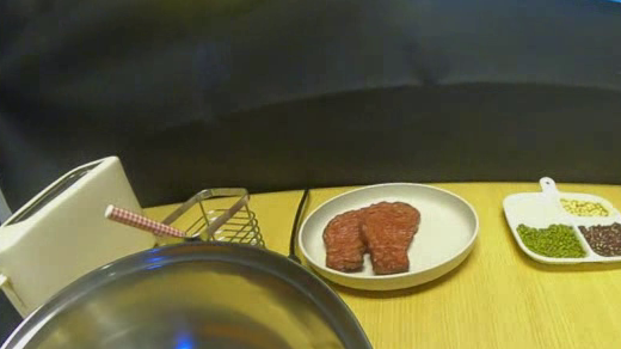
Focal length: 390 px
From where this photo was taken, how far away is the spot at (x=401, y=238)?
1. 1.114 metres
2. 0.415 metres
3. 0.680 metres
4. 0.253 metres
2.
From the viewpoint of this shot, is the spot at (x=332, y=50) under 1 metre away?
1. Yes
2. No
1.
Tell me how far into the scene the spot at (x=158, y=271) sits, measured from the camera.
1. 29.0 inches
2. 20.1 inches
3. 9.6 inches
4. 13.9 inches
3.
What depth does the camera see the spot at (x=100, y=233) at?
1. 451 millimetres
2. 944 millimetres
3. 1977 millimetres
1.
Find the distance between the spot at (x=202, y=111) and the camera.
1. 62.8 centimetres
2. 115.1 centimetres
1.
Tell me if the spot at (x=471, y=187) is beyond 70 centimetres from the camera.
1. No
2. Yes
1.
